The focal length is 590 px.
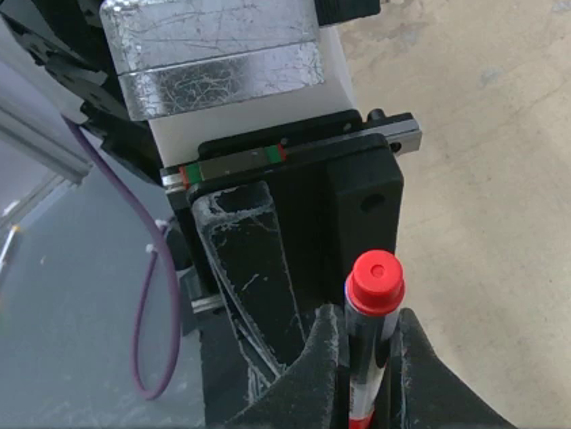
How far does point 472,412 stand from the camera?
83 mm

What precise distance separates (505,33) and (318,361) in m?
0.384

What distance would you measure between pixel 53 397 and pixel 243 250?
19.46 inches

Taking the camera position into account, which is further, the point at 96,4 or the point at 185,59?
the point at 96,4

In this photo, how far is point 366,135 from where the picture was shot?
183 mm

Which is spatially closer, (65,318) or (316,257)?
(316,257)

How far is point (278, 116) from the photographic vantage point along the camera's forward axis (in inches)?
6.95

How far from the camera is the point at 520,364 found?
28.7 cm

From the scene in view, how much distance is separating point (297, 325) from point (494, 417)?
0.110 meters

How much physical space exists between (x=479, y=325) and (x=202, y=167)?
0.207m

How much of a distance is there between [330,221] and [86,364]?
0.467 m

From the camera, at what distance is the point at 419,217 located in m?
0.388

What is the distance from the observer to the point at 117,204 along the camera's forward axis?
71.4 centimetres

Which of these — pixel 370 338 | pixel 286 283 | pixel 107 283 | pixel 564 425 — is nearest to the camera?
pixel 370 338

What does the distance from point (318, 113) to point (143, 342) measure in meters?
0.405

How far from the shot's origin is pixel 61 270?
0.728 meters

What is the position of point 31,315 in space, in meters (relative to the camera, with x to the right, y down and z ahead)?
(-0.287, 0.118, 0.721)

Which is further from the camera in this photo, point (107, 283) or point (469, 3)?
point (107, 283)

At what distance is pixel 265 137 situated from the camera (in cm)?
17.8

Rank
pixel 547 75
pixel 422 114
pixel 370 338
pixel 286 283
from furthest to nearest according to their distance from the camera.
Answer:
pixel 422 114 > pixel 547 75 > pixel 286 283 > pixel 370 338

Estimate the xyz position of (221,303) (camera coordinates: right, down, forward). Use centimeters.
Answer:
(-2.4, 3.6, 24.0)

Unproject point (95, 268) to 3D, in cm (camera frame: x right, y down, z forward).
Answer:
(-20.1, 5.9, 67.1)

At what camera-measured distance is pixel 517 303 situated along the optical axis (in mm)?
306
